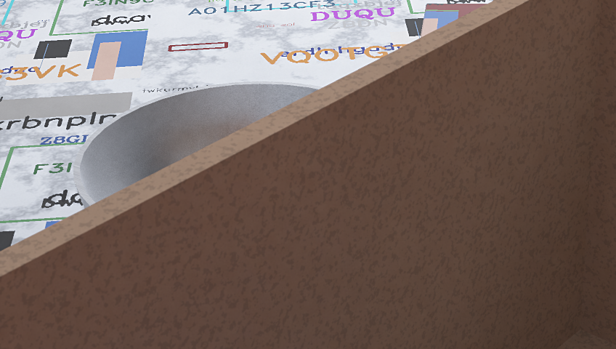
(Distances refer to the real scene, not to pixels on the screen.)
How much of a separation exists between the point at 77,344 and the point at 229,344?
0.060 metres

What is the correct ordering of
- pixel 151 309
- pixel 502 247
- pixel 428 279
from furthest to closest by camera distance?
pixel 502 247
pixel 428 279
pixel 151 309

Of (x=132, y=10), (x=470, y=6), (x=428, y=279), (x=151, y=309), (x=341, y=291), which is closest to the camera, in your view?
(x=151, y=309)

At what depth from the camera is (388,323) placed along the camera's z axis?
0.453m

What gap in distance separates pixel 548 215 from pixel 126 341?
0.214 metres

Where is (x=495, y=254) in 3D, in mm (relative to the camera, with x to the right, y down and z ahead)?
(70, 30, 493)

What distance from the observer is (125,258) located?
1.142 feet

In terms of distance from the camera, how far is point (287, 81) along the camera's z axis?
2.653 feet

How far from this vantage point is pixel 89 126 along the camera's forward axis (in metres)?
0.767

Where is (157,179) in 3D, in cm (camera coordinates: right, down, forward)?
(-4.1, 0.1, 35.7)

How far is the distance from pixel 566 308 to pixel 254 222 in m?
0.213

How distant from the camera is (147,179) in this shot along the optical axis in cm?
35.7

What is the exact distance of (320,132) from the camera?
393 millimetres

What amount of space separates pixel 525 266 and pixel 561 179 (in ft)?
0.121

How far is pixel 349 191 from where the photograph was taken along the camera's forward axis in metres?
0.413

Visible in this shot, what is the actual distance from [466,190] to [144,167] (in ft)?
0.764

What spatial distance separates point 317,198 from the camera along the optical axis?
40.2cm

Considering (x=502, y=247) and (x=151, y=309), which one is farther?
(x=502, y=247)

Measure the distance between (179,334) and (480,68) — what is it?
0.145 meters

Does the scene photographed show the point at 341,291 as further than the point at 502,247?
No

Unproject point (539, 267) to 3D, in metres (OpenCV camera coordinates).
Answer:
(0.092, 0.037, 0.522)

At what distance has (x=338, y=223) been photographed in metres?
0.414

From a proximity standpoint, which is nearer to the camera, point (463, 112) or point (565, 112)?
point (463, 112)
